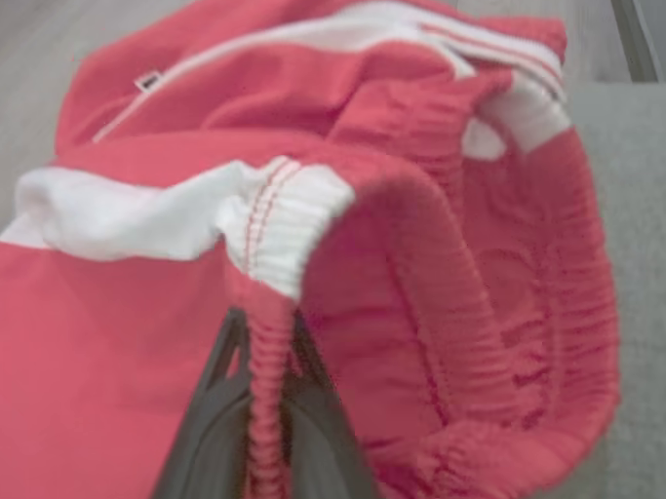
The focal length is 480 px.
- Quick sanity check: the surface at [34, 45] more than 57 cm out from the camera? Answer yes or no.
- yes
- Quick sanity check: the surface at [10, 163] more than 50 cm out from the camera? Answer yes or no.
- yes
- Quick sanity check: the surface at [634, 398] more than 40 cm out from the camera? Answer yes or no.
- no
- Quick sanity check: the surface at [647, 39] more than 90 cm out from the camera? Answer yes or no.
- no
- Quick sanity check: the surface at [68, 30] more than 100 cm out from the camera? Answer yes or no.
- yes
- Quick sanity check: the surface at [144, 16] more than 90 cm out from the camera? Answer yes or no.
- yes
- distance from camera to the surface at [658, 139]?
- 23.0 cm
- Please give distance of the surface at [68, 30] from the surface at [647, 39].
- 138.7 cm
